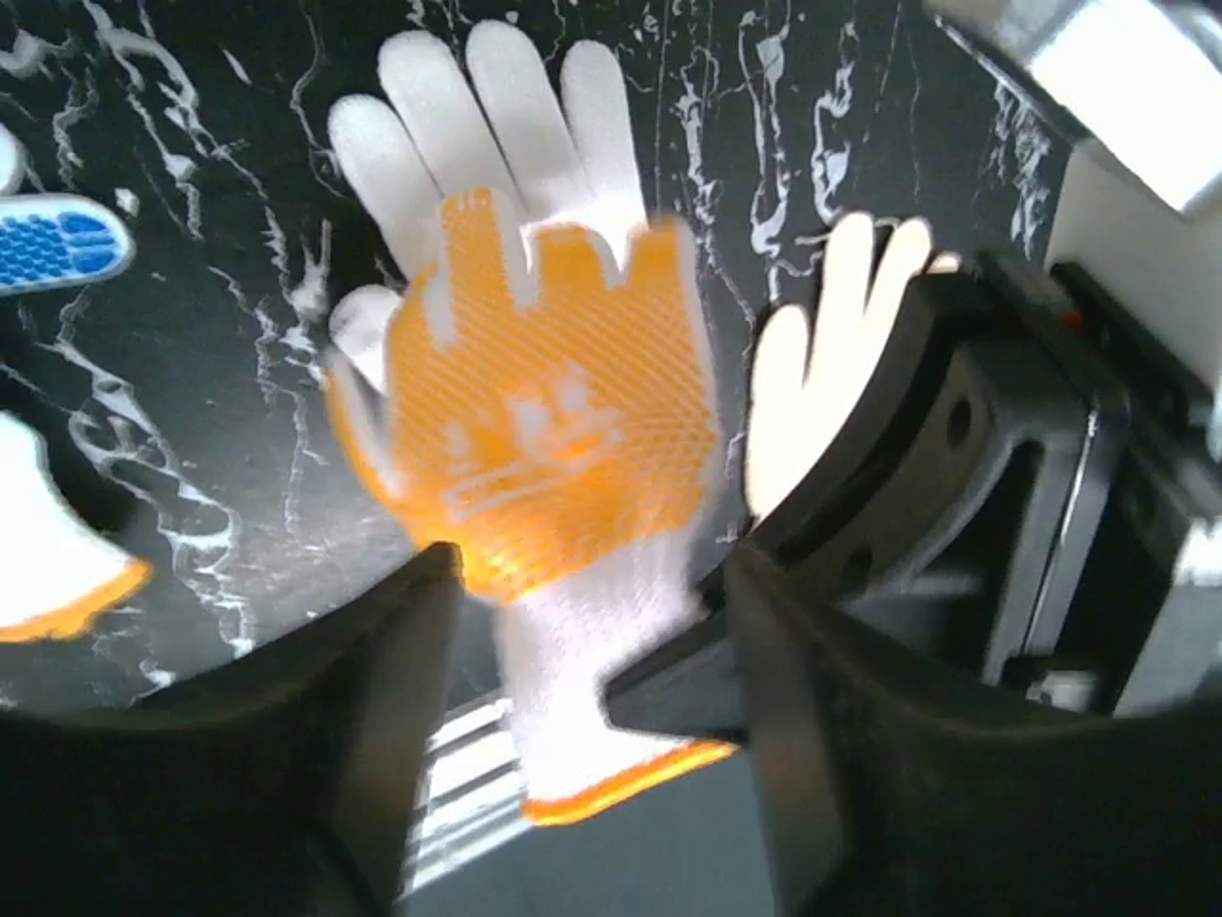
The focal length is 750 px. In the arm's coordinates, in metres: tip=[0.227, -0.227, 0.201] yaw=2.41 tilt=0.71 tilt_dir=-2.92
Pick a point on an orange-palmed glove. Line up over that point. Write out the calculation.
Orange-palmed glove: at (545, 438)
Spot straight below the gripper: (518, 493)
Gap right in the image: about 0.008 m
Gap up in the image: about 0.013 m
Image right, in the arm's axes = (cos(yaw), sin(yaw)) = (cos(2.41), sin(2.41)) = (-0.744, 0.668)
Image up, in the arm's axes = (-sin(yaw), cos(yaw)) = (-0.668, -0.744)
Move = gap right * image right + gap up * image up = 0.008 * (-0.744, 0.668) + 0.013 * (-0.668, -0.744) = (-0.015, -0.004) m
Target = tip + move = (0.227, -0.227) + (-0.015, -0.004) = (0.212, -0.231) m
Distance to move = sqrt((-0.015)^2 + (-0.004)^2) = 0.016 m
Already lined up (within 0.02 m)? 0.016 < 0.02, so yes
